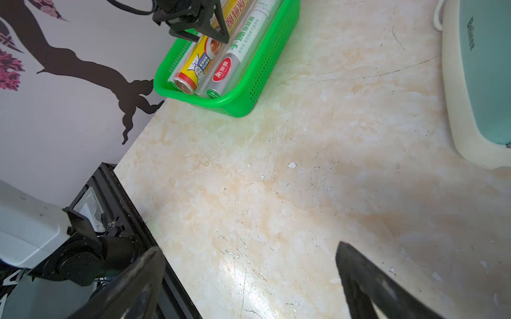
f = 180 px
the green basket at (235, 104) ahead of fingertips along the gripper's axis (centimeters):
26.2
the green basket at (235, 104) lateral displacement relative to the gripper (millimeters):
left: 28
